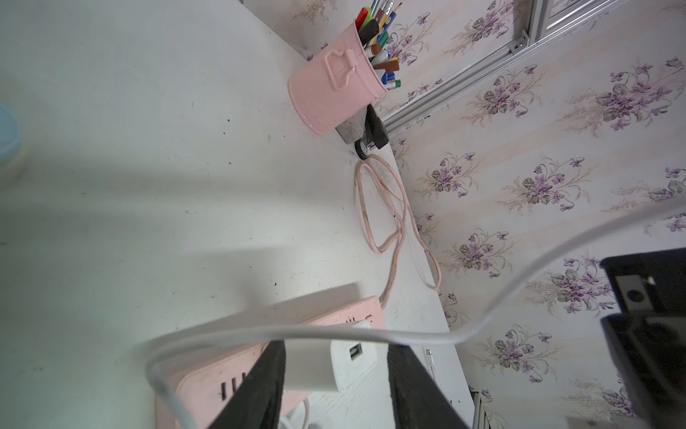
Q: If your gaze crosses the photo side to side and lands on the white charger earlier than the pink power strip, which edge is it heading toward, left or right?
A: left
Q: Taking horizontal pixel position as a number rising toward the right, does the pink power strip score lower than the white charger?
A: yes
